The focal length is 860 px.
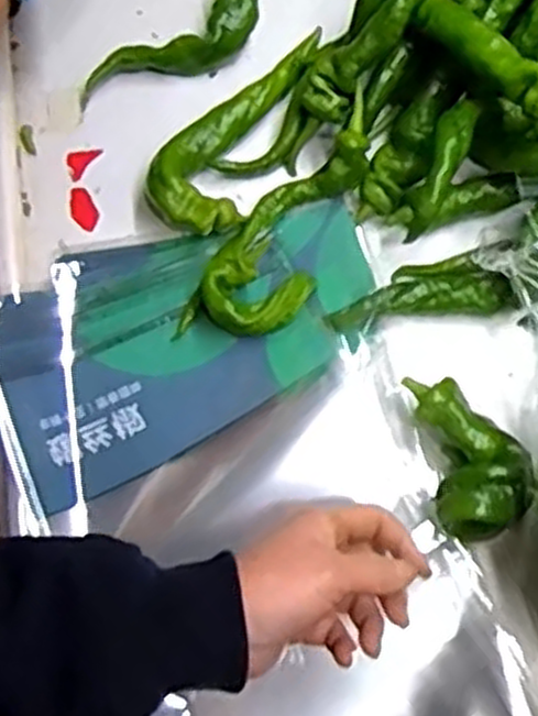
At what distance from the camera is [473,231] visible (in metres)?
0.67

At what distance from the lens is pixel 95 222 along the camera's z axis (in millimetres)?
700

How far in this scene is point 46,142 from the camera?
72.6cm

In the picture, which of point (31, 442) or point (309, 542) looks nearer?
point (309, 542)

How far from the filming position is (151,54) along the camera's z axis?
0.72 m

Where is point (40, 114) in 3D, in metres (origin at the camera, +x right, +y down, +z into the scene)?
(-0.198, -0.210, 0.727)

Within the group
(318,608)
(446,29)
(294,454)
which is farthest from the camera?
(294,454)

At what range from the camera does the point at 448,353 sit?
659 mm

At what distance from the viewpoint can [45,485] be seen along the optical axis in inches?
24.28

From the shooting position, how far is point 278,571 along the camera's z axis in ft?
1.47

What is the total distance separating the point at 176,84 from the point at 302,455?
13.07 inches

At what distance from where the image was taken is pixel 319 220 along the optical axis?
68.0 centimetres

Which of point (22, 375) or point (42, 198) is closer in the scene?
point (22, 375)

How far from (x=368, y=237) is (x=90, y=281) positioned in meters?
0.22

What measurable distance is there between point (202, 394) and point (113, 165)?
0.717 ft

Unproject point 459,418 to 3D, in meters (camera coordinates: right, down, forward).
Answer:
(0.127, 0.040, 0.587)

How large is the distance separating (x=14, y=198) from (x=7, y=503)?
0.25m

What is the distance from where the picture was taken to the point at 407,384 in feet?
2.02

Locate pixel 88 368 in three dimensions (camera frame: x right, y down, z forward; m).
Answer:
(-0.136, 0.008, 0.650)

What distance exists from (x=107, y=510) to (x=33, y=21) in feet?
1.52

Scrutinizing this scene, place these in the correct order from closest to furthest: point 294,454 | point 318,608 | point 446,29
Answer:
point 318,608 → point 446,29 → point 294,454

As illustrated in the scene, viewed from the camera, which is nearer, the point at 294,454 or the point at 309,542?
the point at 309,542

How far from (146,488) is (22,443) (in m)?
0.10
